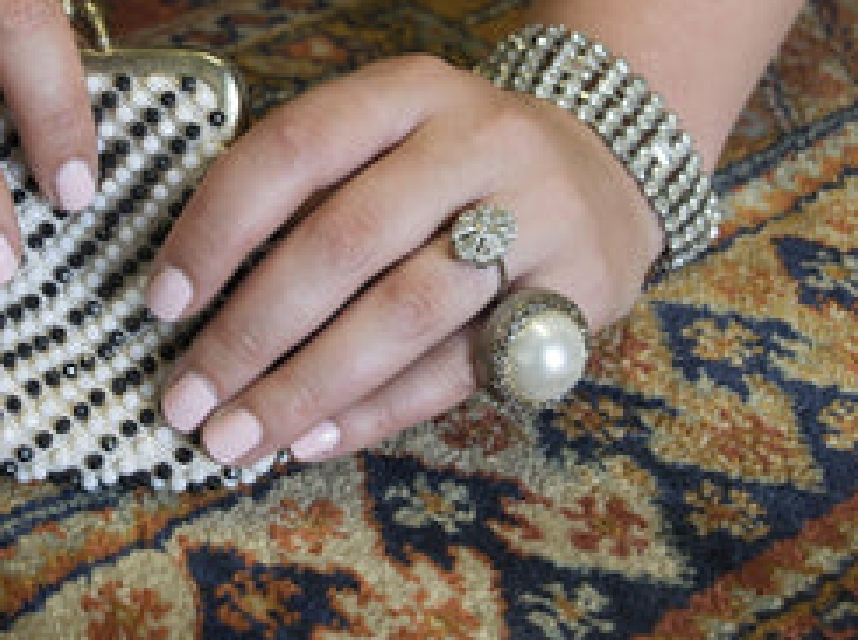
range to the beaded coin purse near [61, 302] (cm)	51.4
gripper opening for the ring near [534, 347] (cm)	2.4
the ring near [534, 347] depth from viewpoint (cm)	48.3
